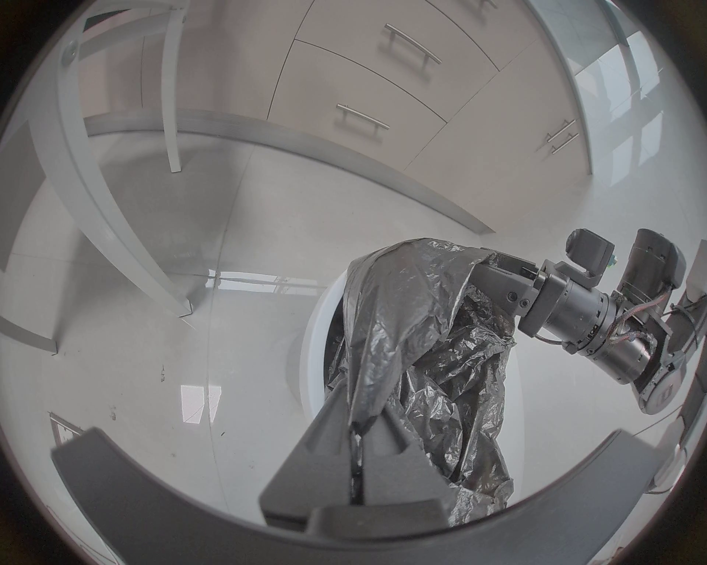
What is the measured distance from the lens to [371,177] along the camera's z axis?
2.205 feet

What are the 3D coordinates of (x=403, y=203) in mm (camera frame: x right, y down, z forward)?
(205, -321, 729)

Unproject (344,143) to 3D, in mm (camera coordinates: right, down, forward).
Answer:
(-25, -408, 480)

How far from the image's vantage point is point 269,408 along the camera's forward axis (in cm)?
27.2

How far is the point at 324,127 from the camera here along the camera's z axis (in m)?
0.426

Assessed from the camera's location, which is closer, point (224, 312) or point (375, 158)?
point (224, 312)

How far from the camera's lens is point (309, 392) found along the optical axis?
10.4 cm

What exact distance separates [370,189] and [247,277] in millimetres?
534

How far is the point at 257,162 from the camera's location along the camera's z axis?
456mm

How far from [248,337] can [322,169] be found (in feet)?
1.813

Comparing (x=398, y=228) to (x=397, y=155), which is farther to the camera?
(x=398, y=228)

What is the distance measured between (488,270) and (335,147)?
615 millimetres

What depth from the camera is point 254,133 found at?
447 mm

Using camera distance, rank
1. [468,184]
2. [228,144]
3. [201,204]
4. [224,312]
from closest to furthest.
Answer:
[224,312] → [201,204] → [228,144] → [468,184]

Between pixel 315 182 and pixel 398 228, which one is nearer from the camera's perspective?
pixel 315 182

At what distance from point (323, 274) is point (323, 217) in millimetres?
170

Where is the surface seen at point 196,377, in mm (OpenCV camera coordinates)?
(-254, 154, 235)

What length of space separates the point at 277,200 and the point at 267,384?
16.47 inches

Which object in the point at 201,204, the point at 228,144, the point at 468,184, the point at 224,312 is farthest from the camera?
the point at 468,184

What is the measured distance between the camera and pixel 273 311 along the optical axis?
34.3 centimetres

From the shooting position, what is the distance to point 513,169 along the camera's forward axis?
539mm

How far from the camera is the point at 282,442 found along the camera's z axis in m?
0.256

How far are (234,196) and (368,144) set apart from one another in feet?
1.319
